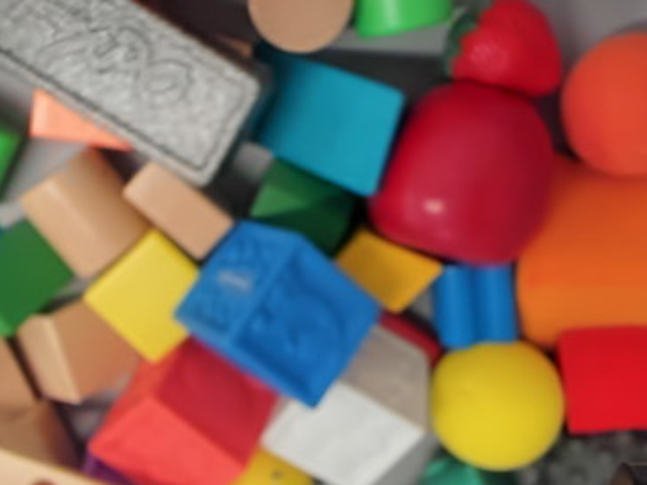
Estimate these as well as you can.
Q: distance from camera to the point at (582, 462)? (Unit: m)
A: 0.419 m
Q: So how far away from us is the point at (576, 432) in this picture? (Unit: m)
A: 0.424 m
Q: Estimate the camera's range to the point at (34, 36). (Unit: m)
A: 0.349 m
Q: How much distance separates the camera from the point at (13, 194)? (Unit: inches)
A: 16.3 in
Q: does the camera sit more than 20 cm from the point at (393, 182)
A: Yes
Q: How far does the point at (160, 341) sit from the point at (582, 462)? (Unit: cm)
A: 20.0 cm
